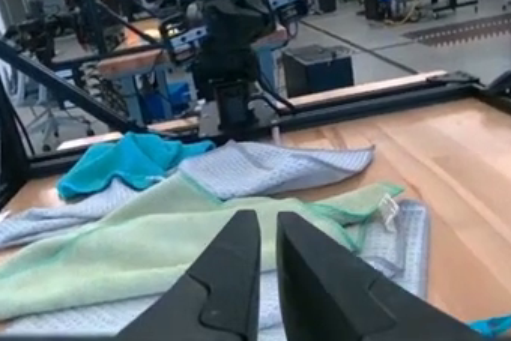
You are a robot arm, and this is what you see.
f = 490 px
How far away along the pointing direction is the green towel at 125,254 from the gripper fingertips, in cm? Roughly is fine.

32

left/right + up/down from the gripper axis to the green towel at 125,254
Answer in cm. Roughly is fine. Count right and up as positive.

(-12, -21)

